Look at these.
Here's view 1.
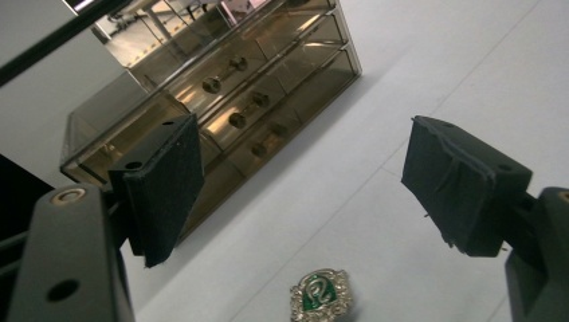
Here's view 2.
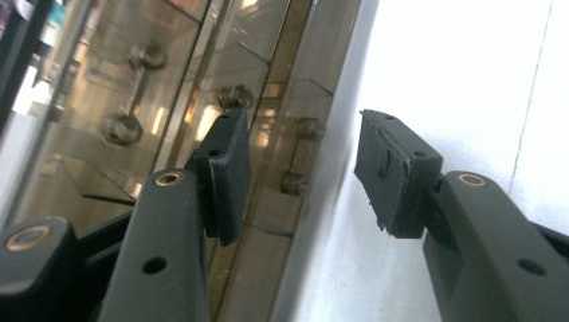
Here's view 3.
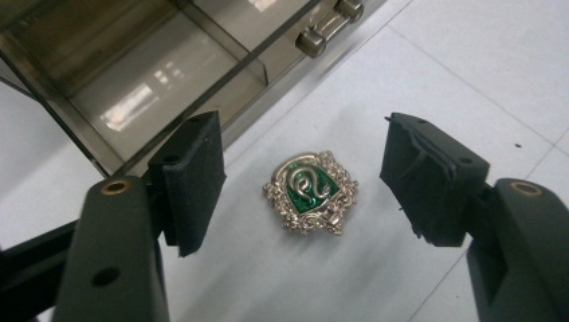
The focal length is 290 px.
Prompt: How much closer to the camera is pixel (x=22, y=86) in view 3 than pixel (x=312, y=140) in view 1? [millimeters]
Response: 123 mm.

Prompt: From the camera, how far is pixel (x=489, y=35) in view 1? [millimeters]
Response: 239 mm.

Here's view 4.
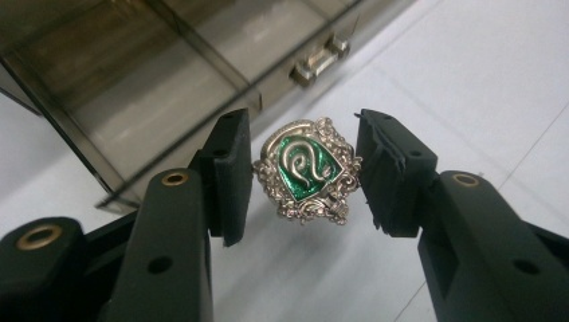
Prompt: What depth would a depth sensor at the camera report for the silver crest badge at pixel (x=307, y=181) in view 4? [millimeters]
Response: 94 mm.

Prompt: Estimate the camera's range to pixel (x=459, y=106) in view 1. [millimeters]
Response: 205 mm.

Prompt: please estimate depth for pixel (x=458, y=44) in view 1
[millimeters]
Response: 248 mm.

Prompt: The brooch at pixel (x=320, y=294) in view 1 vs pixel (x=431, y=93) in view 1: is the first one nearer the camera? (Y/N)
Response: Y.

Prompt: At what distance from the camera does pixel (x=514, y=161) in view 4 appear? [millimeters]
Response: 148 mm.

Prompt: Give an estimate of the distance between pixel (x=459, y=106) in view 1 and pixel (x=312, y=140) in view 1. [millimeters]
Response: 112 mm.

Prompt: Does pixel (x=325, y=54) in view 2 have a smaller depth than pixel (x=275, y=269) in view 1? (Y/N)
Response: Y.

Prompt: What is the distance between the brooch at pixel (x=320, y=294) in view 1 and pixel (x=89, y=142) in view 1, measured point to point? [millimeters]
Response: 162 mm.

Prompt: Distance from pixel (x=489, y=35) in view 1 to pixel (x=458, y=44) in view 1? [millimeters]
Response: 23 mm.

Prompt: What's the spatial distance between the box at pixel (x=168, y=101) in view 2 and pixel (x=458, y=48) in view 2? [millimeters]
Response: 111 mm.

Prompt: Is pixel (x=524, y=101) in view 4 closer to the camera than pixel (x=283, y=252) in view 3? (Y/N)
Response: N.

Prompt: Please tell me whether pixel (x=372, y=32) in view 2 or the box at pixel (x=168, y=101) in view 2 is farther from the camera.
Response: Pixel (x=372, y=32) in view 2.

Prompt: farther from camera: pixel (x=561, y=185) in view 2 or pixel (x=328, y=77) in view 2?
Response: Pixel (x=328, y=77) in view 2.

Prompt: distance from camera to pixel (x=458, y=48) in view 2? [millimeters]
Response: 112 mm.

